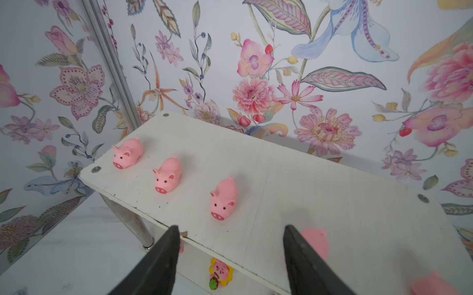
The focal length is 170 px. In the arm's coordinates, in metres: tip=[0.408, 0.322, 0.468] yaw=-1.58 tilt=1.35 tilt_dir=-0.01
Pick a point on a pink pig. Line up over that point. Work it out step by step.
Pink pig: pixel (130, 151)
Spot straight below the gripper: (227, 284)
Error right in the image: about -0.150 m
Error up in the image: about 0.140 m
Image right, in the arm's axes = (cos(yaw), sin(yaw)) = (cos(-1.58), sin(-1.58)) = (-0.009, -1.000)
Image up, in the arm's axes = (-sin(yaw), cos(yaw)) = (1.000, -0.009)
Move = error right * image right + error up * image up = -0.150 * (-0.009, -1.000) + 0.140 * (1.000, -0.009) = (0.141, 0.149) m
New position = tip + move = (0.408, 0.322) + (0.141, 0.149) = (0.549, 0.471) m
Distance to move = sqrt(0.141^2 + 0.149^2) = 0.205 m
Lined up to begin with (within 0.02 m)? 0.205 >= 0.02, so no
